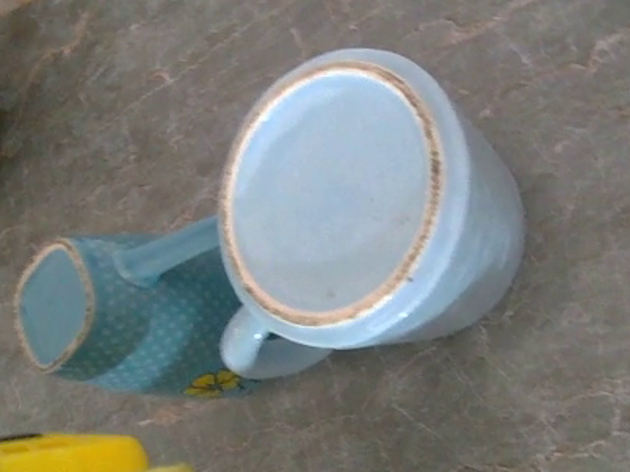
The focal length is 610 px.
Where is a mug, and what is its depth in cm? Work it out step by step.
Position in the image: (372, 214)
Edge pixels: (317, 59), (387, 342)
Apparent size = sqrt((387 - 317)^2 + (342 - 59)^2) = 292 px
Actual size ≈ 10.0 cm
Depth = focal length * actual size / apparent size = 610 * 10.0 / 292 = 20.9 cm
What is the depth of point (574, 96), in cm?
25.2
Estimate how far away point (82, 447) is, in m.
0.21
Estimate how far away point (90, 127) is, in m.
0.42
